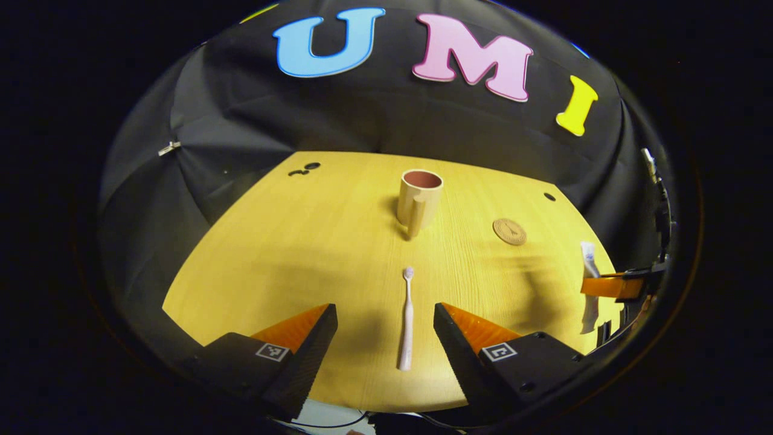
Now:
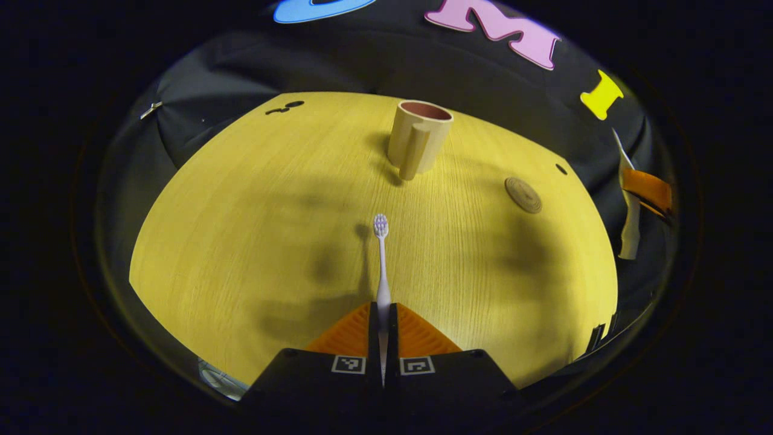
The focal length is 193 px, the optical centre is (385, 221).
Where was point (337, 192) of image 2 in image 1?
[363, 249]
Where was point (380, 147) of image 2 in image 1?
[391, 208]
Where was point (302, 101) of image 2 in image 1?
[318, 163]
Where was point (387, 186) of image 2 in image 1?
[399, 242]
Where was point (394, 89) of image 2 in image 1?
[395, 148]
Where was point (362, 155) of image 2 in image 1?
[377, 218]
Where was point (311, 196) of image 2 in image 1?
[345, 252]
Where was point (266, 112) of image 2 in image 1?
[288, 173]
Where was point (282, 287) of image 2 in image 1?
hidden
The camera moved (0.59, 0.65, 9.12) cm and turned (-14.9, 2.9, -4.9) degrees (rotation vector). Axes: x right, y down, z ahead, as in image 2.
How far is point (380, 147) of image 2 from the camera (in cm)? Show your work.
Match in image 1: (391, 208)
Lens distortion: too large to triangulate
Estimated depth ≈ 30.1 cm
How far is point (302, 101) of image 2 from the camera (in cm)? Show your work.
Match in image 1: (318, 163)
Lens distortion: too large to triangulate
Estimated depth ≈ 40.6 cm
